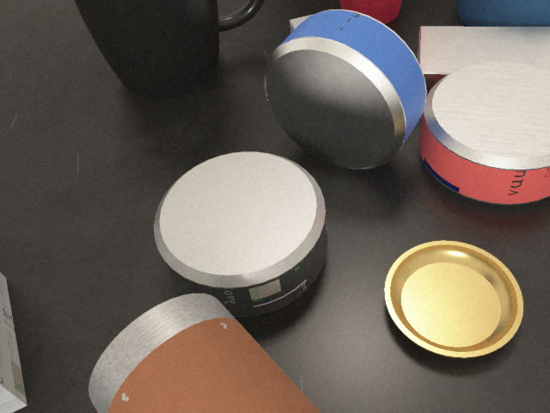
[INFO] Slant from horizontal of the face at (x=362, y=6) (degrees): 83
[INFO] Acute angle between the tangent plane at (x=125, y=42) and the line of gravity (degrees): 4
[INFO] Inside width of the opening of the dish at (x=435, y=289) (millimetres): 56
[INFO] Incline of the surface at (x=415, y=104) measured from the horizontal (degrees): 80
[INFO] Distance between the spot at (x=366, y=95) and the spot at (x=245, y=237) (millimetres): 91
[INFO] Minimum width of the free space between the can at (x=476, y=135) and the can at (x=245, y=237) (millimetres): 68
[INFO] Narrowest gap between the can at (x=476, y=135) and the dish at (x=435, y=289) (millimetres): 34
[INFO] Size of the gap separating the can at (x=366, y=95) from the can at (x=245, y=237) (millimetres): 29
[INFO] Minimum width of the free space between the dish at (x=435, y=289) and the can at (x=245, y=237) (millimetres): 32
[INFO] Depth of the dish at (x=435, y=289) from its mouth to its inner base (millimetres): 7
